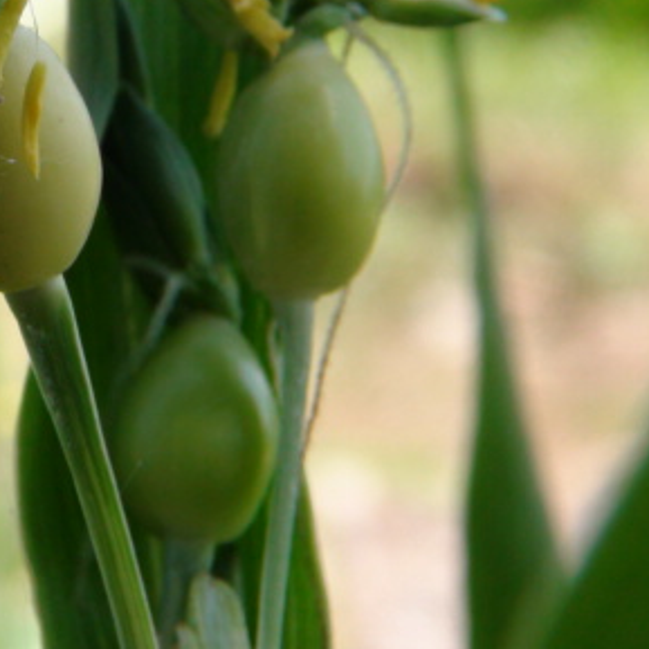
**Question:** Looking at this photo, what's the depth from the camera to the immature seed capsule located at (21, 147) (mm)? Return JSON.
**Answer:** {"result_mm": 96}

